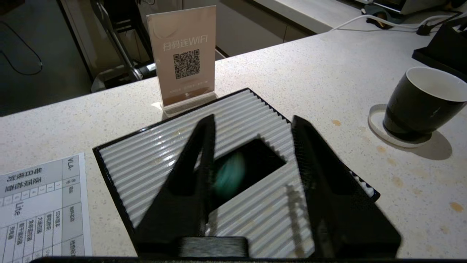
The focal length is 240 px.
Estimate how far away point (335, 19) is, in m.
0.773
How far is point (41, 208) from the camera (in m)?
0.272
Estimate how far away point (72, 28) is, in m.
1.281
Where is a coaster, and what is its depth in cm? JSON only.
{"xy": [378, 109], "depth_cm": 45.1}
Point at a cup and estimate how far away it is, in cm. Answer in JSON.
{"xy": [428, 98], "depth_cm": 33.2}
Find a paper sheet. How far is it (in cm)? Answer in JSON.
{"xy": [44, 212], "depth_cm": 26.9}
